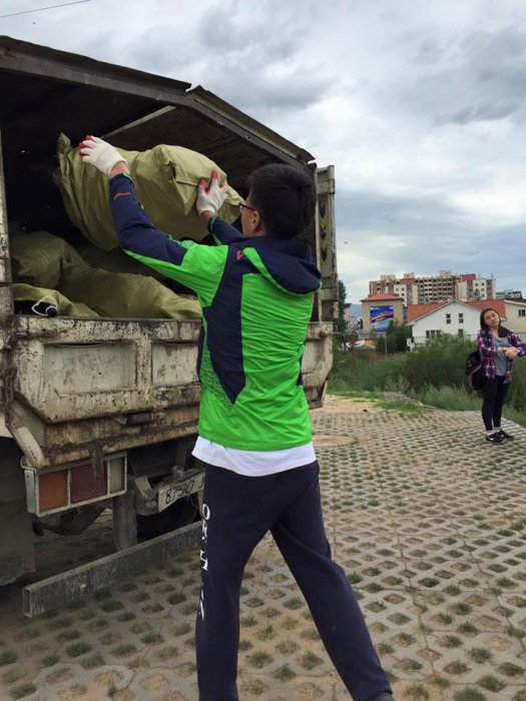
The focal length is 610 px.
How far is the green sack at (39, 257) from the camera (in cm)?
304.3
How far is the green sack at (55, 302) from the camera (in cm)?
259.8
